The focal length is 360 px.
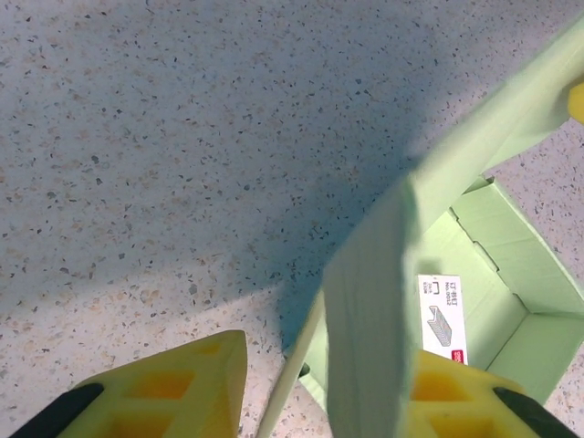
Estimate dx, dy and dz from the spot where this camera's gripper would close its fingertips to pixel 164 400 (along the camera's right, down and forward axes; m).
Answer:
(-0.023, -0.004, -0.034)

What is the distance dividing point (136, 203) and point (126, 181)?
0.013 metres

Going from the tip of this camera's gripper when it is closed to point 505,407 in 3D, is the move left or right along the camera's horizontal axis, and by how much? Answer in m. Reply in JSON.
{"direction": "right", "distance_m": 0.033}

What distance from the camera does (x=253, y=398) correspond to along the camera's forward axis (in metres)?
0.181

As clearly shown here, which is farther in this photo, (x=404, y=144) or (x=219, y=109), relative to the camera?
(x=404, y=144)

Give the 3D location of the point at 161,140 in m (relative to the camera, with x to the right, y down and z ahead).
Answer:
(-0.071, -0.043, 0.194)

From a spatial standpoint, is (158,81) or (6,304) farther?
(158,81)

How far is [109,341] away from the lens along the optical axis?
168 millimetres

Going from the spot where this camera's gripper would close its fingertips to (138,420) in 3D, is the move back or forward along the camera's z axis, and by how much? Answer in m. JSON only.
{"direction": "back", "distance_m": 0.035}

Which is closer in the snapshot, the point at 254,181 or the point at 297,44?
the point at 254,181

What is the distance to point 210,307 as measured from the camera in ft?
0.605

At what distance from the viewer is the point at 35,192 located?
0.171 m

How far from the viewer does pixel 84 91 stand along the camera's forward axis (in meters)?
0.188

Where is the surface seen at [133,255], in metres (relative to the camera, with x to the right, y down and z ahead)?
(-0.080, 0.018, 0.179)

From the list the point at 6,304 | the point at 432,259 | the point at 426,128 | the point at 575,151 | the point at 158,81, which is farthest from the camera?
the point at 575,151

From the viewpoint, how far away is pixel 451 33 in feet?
0.907

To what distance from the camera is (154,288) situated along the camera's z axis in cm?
17.9

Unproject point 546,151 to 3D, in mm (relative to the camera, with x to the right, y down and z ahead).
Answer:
(203, -53, 280)

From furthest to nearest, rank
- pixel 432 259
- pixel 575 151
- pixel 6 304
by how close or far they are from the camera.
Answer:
pixel 575 151
pixel 432 259
pixel 6 304

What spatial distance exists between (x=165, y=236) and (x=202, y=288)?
0.033 meters

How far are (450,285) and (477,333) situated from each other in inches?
1.86

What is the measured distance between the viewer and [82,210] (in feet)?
0.577

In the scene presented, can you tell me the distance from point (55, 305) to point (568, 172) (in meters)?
0.363

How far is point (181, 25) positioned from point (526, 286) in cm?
27.5

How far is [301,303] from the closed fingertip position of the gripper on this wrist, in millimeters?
107

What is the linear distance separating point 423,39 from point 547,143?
0.131 meters

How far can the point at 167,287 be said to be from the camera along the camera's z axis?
18.0 centimetres
